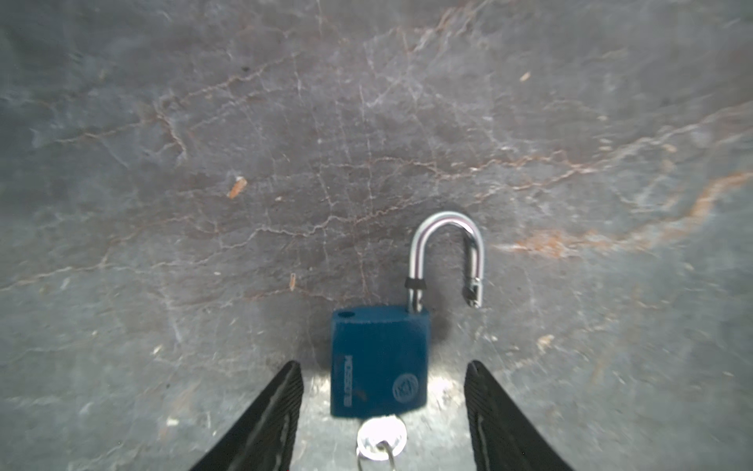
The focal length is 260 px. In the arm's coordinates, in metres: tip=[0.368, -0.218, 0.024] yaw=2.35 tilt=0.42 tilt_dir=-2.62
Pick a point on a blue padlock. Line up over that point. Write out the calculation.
Blue padlock: pixel (377, 346)
Where the gripper would land: (378, 377)
Gap right in the picture ≈ 0.000 m
Gap up in the picture ≈ 0.011 m
Picture right, in the arm's axes = (cos(yaw), sin(yaw)) = (cos(2.35), sin(2.35)) = (-0.703, 0.711)
Picture up, in the arm's axes = (-sin(yaw), cos(yaw)) = (-0.711, -0.703)
Move = gap right * picture right + gap up * picture up = 0.000 * (-0.703, 0.711) + 0.011 * (-0.711, -0.703) = (-0.008, -0.008) m
Goal = tip + move = (0.368, -0.218) + (-0.008, -0.008) = (0.360, -0.226) m
Length of the move = sqrt((-0.008)^2 + (-0.008)^2) = 0.011 m
Lined up before the move (within 0.02 m)? 0.011 < 0.02, so yes
